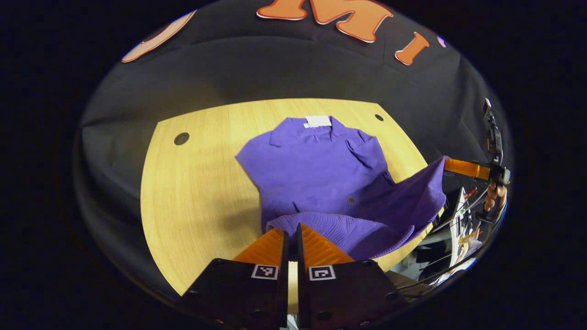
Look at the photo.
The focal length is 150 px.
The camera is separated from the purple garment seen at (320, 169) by thirty-nine centimetres.
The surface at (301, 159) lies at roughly thirty-nine centimetres from the camera.
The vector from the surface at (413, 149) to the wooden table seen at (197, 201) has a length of ninety centimetres.
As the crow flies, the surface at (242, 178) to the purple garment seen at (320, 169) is twenty-one centimetres.
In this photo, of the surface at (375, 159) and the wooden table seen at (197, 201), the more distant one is the surface at (375, 159).
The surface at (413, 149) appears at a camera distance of fifty-five centimetres.
